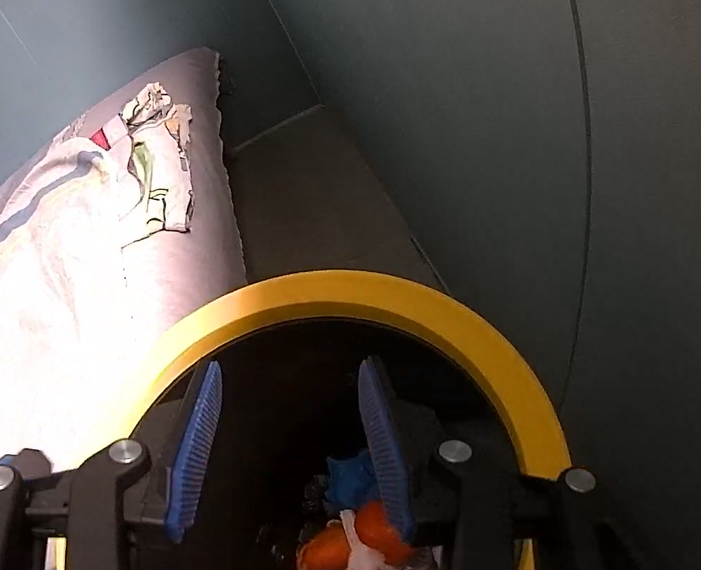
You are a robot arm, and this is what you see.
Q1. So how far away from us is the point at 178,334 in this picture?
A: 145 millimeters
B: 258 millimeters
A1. B

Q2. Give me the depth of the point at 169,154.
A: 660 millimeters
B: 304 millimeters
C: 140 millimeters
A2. A

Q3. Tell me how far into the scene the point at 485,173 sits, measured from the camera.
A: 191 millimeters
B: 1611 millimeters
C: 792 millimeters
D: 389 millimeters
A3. D

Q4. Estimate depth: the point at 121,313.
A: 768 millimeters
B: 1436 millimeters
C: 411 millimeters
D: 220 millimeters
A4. C

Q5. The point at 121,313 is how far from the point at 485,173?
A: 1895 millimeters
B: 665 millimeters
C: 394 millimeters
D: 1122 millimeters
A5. C

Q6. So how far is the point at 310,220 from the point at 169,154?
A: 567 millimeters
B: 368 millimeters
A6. A

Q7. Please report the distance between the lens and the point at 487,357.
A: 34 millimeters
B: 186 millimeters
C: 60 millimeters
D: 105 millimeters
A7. B

